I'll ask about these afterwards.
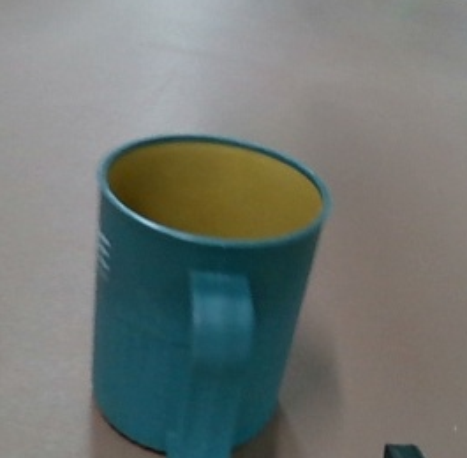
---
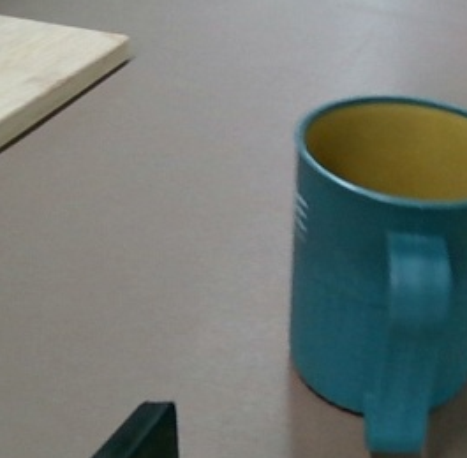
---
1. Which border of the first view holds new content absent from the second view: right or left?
right
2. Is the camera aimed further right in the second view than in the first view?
no
